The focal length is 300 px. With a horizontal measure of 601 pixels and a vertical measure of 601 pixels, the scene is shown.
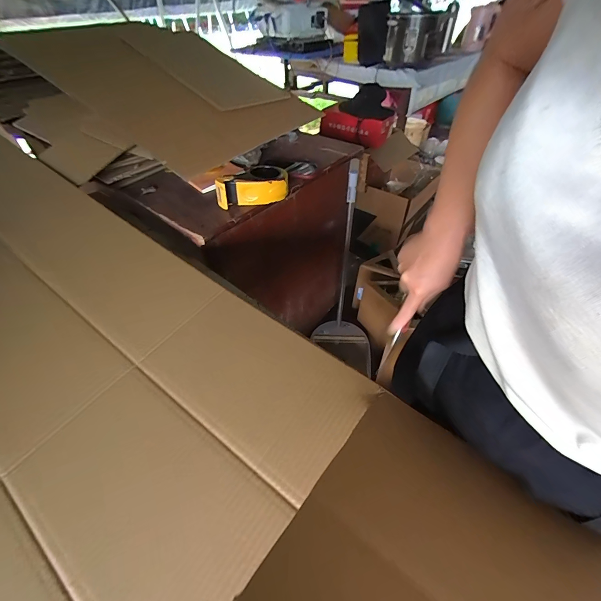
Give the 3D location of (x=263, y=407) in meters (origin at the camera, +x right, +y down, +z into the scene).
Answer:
(-0.054, 0.154, 0.437)

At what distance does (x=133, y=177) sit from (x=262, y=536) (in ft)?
2.929

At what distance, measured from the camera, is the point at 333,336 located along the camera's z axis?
4.338ft

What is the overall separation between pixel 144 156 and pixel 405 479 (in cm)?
95.9

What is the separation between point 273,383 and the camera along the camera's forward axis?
460mm

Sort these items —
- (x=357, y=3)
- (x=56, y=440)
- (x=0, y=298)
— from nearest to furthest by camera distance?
1. (x=56, y=440)
2. (x=0, y=298)
3. (x=357, y=3)

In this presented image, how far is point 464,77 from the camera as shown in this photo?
1912 mm

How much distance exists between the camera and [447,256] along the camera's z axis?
36.6cm

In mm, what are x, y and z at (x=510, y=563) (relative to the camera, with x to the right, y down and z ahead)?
(203, 254, 294)

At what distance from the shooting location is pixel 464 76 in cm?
191.0

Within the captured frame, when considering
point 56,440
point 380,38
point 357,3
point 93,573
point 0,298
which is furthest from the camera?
point 357,3

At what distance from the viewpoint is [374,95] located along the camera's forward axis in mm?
1442

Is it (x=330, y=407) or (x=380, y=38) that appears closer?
(x=330, y=407)

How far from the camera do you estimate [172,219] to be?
705 millimetres

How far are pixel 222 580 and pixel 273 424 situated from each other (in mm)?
165

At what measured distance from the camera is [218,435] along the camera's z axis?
0.408 meters

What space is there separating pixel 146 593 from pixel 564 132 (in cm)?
50.2

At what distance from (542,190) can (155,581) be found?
467mm

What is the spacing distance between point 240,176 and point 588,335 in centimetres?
71.8

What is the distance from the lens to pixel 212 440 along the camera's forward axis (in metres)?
0.403

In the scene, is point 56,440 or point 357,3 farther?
point 357,3

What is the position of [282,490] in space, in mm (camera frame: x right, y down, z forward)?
(-22, 229, 365)

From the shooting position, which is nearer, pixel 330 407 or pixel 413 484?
pixel 413 484
